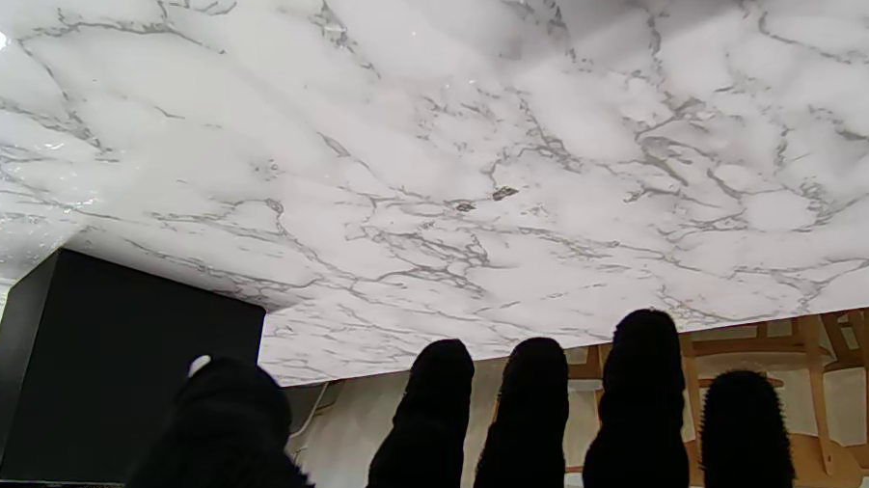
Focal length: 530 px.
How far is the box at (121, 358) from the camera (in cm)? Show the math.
Physical span: about 14.7 cm
Opposite edges: (84, 486), (147, 274)
Apparent span = sqrt((147 - 84)^2 + (486 - 274)^2) = 221 px
Depth = focal length * physical span / apparent span = 530 * 14.7 / 221 = 35.3 cm
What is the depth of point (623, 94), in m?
0.192
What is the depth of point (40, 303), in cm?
33.8
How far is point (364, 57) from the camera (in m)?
0.179
